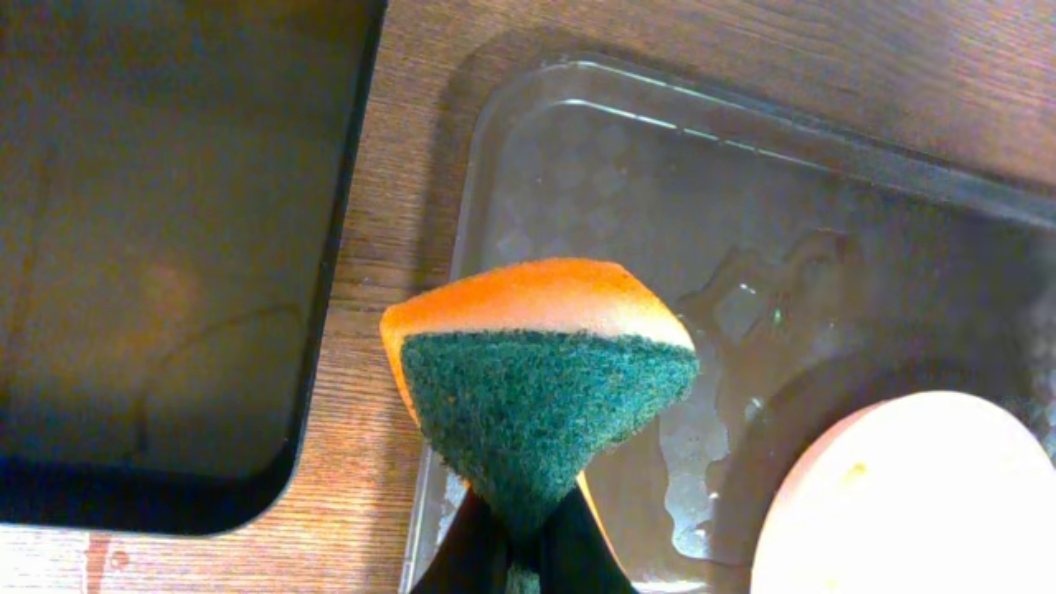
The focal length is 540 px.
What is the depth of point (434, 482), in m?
0.21
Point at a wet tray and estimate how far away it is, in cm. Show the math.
Pixel: (662, 182)
Edges: (753, 101), (753, 551)
Apparent size = 551 − 101 = 450 px
True size ≈ 21.1 cm
Distance = focal length × true size ÷ apparent size = 540 × 21.1 ÷ 450 = 25.3 cm
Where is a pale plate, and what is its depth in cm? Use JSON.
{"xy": [924, 494], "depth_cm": 26.6}
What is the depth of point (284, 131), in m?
0.20
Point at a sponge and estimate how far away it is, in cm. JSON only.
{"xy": [545, 388], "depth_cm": 6.8}
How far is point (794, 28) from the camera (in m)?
0.26
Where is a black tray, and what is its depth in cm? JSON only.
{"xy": [165, 248], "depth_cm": 18.5}
